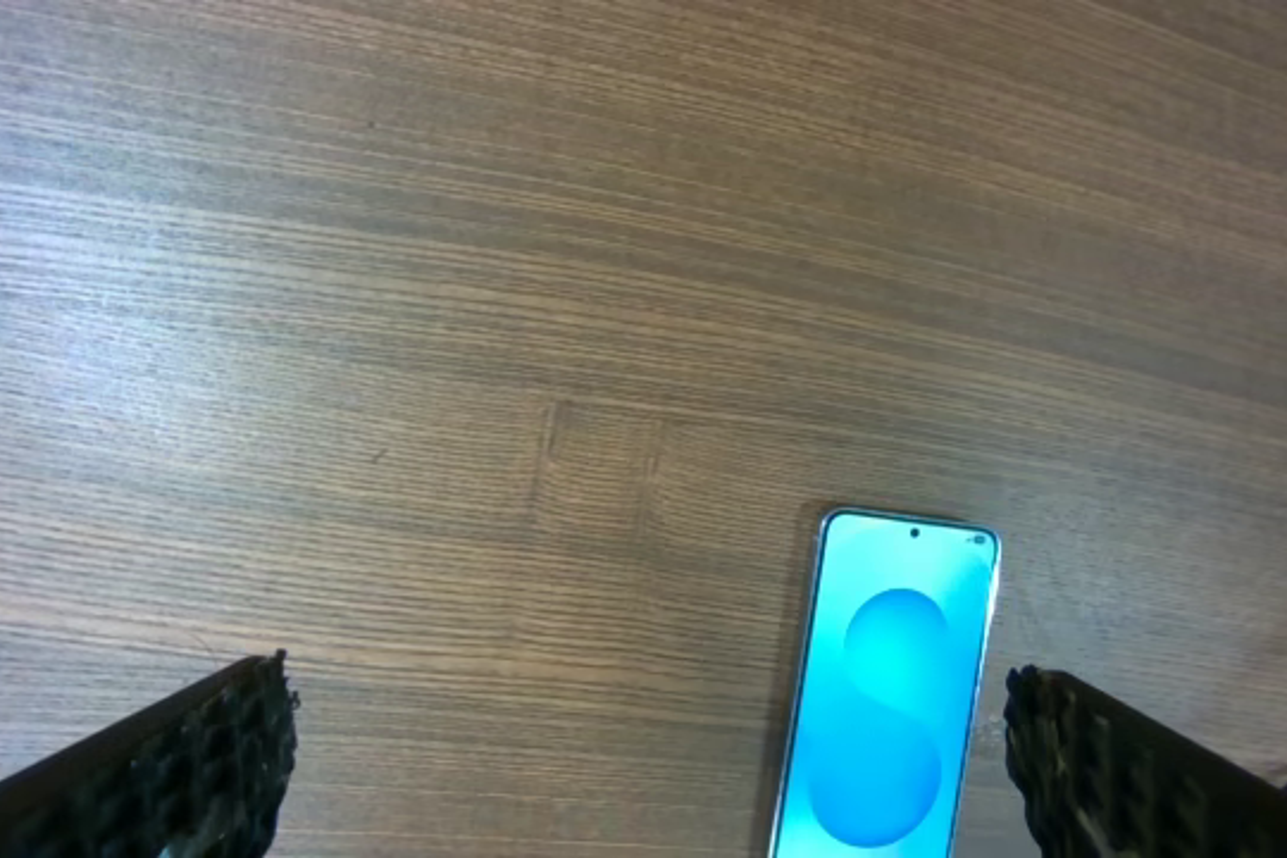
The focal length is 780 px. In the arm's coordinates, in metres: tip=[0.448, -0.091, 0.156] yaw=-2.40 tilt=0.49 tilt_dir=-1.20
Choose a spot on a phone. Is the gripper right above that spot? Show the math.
Phone: pixel (906, 568)
Going straight down, the gripper lands at: (565, 530)
Offset right in the picture ≈ 0.121 m
Offset up in the picture ≈ -0.015 m
Picture right, in the arm's axes = (cos(yaw), sin(yaw)) = (cos(-2.40), sin(-2.40)) = (-0.737, -0.675)
Picture up, in the arm's axes = (-sin(yaw), cos(yaw)) = (0.675, -0.737)
Move = offset right × picture right + offset up × picture up = 0.121 × (-0.737, -0.675) + (-0.015) × (0.675, -0.737) = (-0.099, -0.071) m
New position = tip + move = (0.448, -0.091) + (-0.099, -0.071) = (0.349, -0.162) m
Length of the move = √((-0.099)² + (-0.071)²) = 0.122 m
Lined up (within 0.02 m)? 0.122 ≥ 0.02, so no
